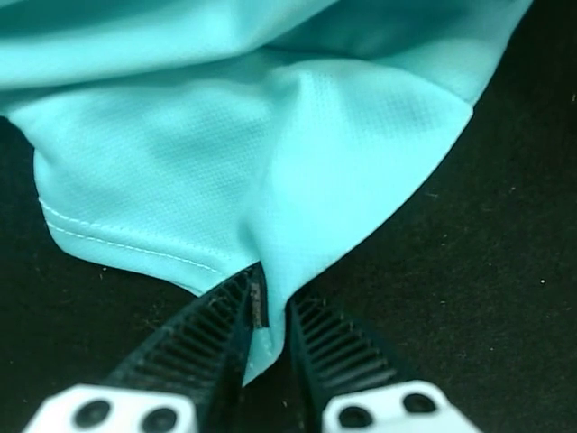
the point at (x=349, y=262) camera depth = 15 centimetres
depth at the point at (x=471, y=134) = 14 centimetres
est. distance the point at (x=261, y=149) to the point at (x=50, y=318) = 12 centimetres
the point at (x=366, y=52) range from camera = 13 centimetres
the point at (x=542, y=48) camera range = 13 centimetres
